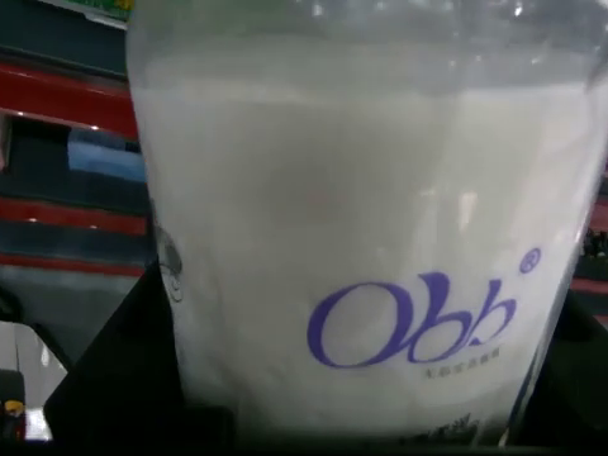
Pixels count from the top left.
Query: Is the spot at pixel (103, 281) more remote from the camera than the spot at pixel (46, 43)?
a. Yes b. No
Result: a.
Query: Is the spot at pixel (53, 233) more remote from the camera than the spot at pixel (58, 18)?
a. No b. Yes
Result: b.
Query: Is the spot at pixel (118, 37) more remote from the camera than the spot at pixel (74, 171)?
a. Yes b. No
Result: b.
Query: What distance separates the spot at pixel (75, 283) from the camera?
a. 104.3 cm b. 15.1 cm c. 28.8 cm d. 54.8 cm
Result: a.
